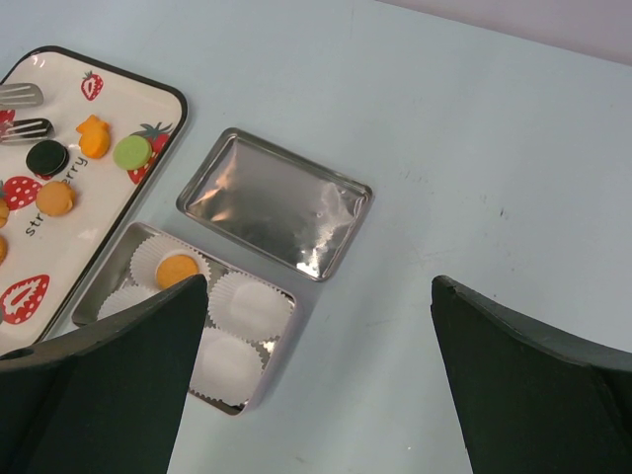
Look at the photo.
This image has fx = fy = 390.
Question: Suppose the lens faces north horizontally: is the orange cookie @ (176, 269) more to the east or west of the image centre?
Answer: West.

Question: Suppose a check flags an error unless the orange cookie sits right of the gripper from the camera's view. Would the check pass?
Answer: No.

